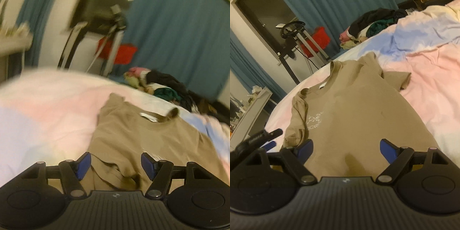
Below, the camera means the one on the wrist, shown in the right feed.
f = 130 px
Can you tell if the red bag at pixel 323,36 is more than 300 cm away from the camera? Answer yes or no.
no

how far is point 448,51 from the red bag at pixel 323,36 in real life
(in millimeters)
1130 mm

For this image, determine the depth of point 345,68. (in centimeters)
42.4 cm

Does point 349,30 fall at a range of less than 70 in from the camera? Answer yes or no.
yes

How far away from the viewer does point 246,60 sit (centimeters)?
153.9 cm

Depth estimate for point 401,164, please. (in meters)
0.069 m

